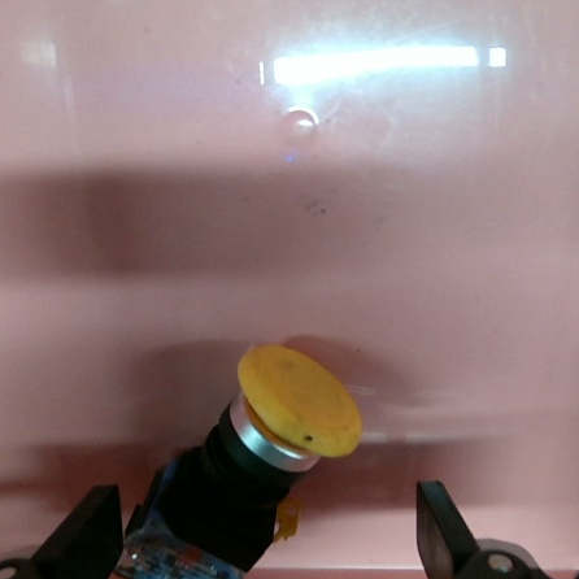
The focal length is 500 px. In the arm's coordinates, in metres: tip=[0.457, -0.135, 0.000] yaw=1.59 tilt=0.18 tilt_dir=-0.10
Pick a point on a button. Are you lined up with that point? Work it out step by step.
Button: at (255, 473)
Where the gripper would land: (269, 495)
Error right in the picture ≈ -0.002 m
Error up in the picture ≈ 0.024 m
Picture right, in the arm's axes = (cos(yaw), sin(yaw)) = (cos(1.59), sin(1.59)) = (-0.019, 1.000)
Picture up, in the arm's axes = (-sin(yaw), cos(yaw)) = (-1.000, -0.019)
Move = error right × picture right + error up × picture up = -0.002 × (-0.019, 1.000) + 0.024 × (-1.000, -0.019) = (-0.024, -0.002) m
Target = tip + move = (0.457, -0.135) + (-0.024, -0.002) = (0.433, -0.137) m
Length of the move = √((-0.024)² + (-0.002)²) = 0.024 m
Lined up (within 0.02 m)? 0.024 ≥ 0.02, so no
